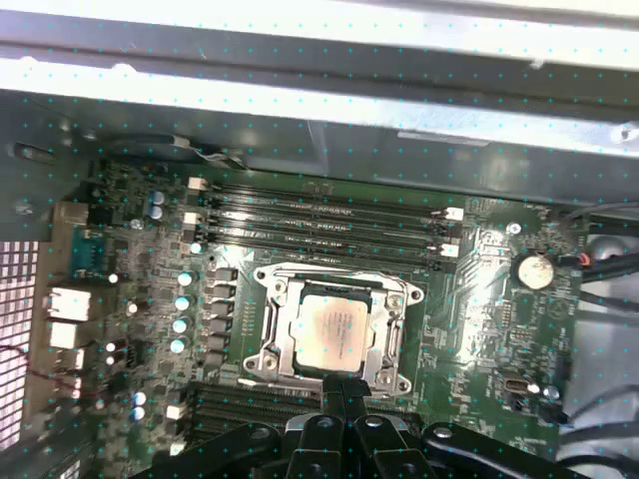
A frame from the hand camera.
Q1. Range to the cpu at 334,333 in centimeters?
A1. ~23.6 centimetres

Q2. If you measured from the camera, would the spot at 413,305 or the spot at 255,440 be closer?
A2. The spot at 255,440

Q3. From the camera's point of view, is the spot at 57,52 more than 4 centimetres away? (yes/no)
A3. Yes

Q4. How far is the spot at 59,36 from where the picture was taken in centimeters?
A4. ~9.4 centimetres

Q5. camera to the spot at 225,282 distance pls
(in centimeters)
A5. ~24.7 centimetres

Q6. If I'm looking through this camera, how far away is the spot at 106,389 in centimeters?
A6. ~23.6 centimetres

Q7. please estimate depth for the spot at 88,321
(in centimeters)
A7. ~22.6 centimetres

